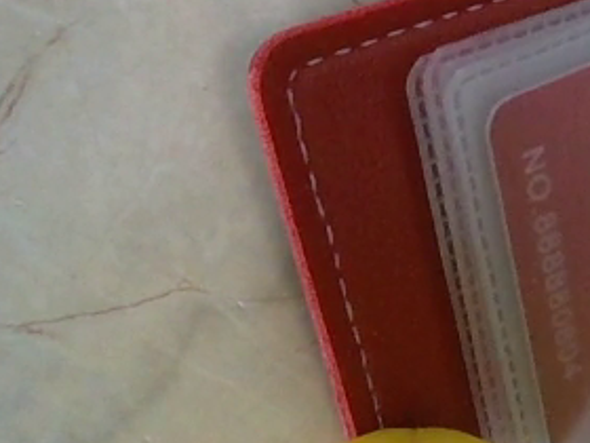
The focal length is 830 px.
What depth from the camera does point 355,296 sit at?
8.5 centimetres

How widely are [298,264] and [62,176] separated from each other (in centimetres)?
2.4

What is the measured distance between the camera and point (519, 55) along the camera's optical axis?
0.254ft

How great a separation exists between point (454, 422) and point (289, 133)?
0.037m

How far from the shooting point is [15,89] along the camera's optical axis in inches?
2.95

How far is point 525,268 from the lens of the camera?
0.271 ft

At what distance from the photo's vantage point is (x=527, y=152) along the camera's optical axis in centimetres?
7.9

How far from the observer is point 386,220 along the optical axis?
3.24 inches

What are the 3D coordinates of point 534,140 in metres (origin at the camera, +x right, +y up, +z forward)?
(0.024, 0.008, 0.079)

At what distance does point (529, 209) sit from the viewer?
0.266 feet

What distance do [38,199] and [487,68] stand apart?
1.68 inches

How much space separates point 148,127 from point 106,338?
2.1 centimetres

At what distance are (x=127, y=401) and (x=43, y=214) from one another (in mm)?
20

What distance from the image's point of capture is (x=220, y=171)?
0.271 ft

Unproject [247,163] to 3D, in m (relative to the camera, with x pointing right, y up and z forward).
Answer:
(-0.004, 0.006, 0.083)

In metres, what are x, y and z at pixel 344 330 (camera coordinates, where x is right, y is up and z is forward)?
(0.005, -0.011, 0.086)

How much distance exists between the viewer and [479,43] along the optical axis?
8.0 centimetres
